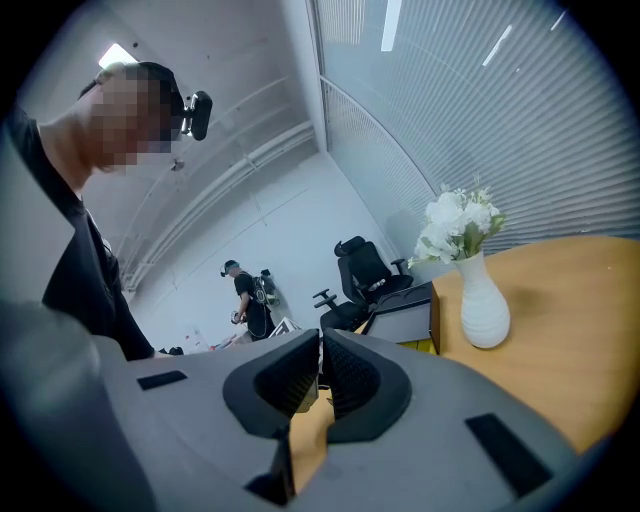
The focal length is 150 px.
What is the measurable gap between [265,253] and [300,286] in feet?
2.39

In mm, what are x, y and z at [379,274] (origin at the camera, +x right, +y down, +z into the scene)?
(758, 256, 1880)

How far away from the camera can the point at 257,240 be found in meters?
2.23

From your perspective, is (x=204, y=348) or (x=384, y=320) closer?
(x=384, y=320)

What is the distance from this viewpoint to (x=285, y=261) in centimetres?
216.8

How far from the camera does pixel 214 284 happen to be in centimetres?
228.2

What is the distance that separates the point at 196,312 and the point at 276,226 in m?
2.30

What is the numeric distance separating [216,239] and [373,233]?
2.56 metres

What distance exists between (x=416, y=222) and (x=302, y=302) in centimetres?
174.6

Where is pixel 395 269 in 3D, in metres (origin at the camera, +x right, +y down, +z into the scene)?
(0.997, 0.198, 1.902)

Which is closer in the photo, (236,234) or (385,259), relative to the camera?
(385,259)

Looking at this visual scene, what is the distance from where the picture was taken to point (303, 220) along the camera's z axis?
7.087ft

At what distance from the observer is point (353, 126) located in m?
1.02

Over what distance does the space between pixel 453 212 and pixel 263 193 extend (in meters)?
2.54

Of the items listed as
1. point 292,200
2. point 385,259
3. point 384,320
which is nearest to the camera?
point 384,320

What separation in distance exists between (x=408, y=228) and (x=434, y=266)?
39.7cm

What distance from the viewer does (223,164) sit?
2019 mm

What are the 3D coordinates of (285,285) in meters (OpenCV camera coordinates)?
(-0.521, 0.450, 2.154)

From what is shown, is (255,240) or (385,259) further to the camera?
(255,240)

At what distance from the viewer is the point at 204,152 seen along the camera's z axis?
1710 mm

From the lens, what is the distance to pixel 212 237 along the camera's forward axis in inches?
91.39

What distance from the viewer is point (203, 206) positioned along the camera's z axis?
6.192ft

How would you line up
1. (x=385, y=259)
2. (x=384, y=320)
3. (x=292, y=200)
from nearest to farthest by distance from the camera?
(x=384, y=320) → (x=385, y=259) → (x=292, y=200)
